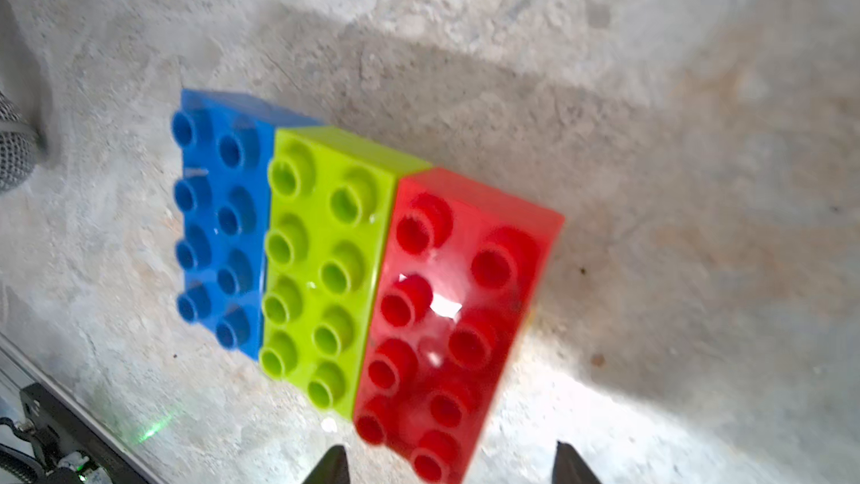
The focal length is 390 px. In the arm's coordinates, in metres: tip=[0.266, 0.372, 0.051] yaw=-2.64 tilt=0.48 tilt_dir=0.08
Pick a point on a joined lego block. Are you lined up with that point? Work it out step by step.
Joined lego block: at (471, 238)
Where the gripper would land: (448, 461)
Error right in the picture: about 0.007 m
Error up in the picture: about 0.056 m
Picture right, in the arm's axes = (cos(yaw), sin(yaw)) = (cos(-2.64), sin(-2.64)) = (-0.877, -0.481)
Picture up, in the arm's axes = (-sin(yaw), cos(yaw)) = (0.481, -0.877)
Move = error right * picture right + error up * picture up = 0.007 * (-0.877, -0.481) + 0.056 * (0.481, -0.877) = (0.021, -0.052) m
New position = tip + move = (0.266, 0.372) + (0.021, -0.052) = (0.287, 0.320) m
Distance to move = sqrt(0.021^2 + (-0.052)^2) = 0.056 m
Lined up (within 0.02 m)? 0.056 >= 0.02, so no
